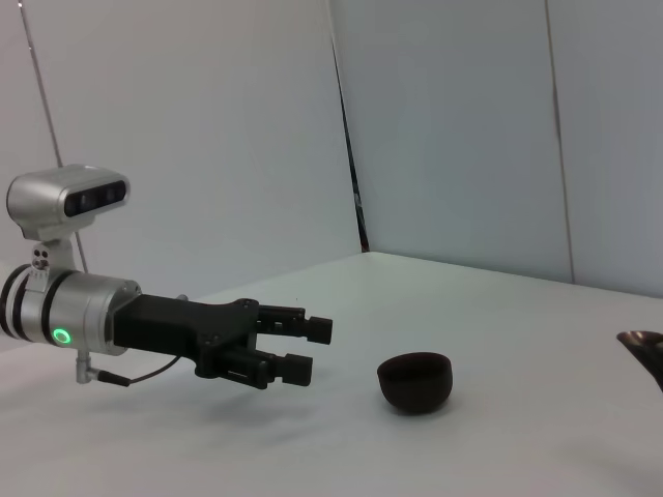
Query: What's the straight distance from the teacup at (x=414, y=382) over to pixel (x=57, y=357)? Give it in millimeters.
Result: Estimated: 457 millimeters.
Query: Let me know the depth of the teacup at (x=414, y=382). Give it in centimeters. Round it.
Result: Approximately 41 centimeters.
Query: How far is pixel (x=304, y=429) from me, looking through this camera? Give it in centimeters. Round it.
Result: Around 44 centimeters.
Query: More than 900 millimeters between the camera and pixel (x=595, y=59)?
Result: No.
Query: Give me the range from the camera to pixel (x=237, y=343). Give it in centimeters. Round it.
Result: About 43 centimeters.
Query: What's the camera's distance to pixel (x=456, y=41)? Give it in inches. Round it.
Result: It's roughly 28 inches from the lens.
